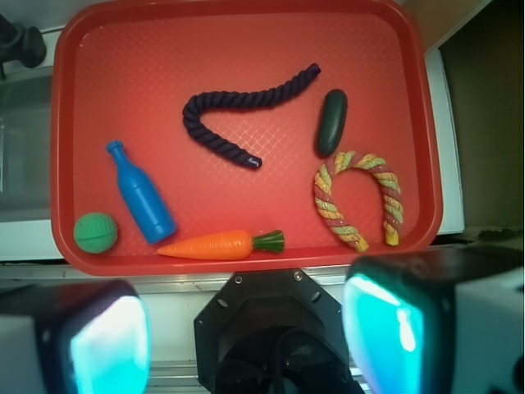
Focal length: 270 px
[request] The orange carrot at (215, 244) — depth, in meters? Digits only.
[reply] 0.249
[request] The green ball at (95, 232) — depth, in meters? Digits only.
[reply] 0.250
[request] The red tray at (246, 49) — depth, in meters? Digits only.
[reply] 0.274
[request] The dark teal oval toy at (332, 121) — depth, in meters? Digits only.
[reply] 0.254
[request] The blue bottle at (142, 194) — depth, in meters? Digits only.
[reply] 0.249
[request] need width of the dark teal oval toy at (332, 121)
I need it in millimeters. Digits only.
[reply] 24
